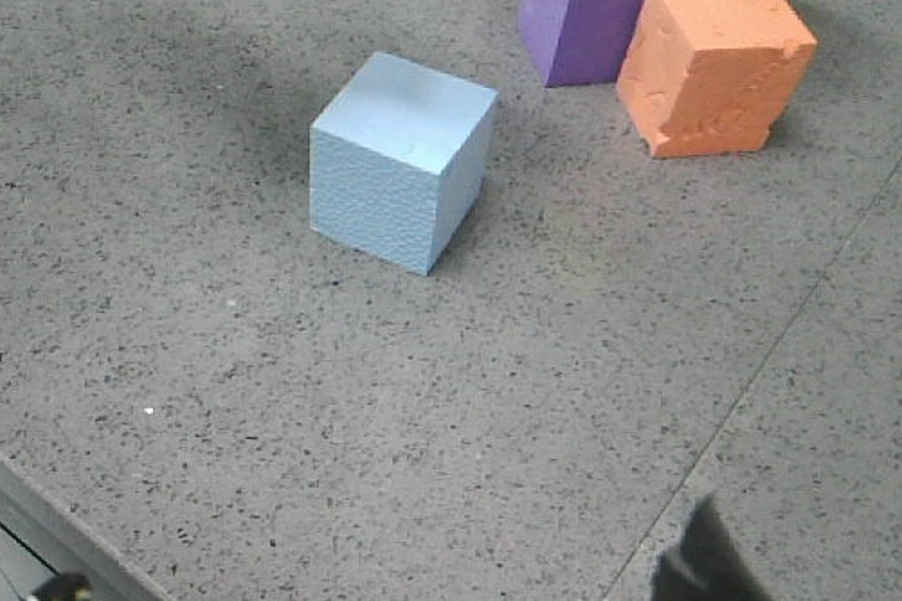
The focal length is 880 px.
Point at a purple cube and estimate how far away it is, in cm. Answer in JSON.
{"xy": [577, 20], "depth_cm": 45.3}
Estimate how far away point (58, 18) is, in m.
0.499
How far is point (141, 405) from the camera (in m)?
0.350
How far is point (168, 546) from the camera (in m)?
0.315
